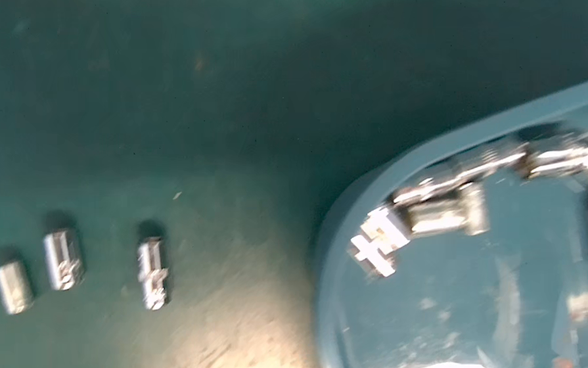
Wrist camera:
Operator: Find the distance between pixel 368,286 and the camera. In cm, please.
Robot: 19.4
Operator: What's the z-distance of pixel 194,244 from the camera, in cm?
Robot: 18.3
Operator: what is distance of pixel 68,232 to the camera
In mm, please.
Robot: 169
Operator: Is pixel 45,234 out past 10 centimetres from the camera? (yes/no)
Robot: yes
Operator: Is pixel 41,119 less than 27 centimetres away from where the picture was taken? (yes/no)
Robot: yes
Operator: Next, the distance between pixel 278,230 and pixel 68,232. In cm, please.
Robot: 8.7
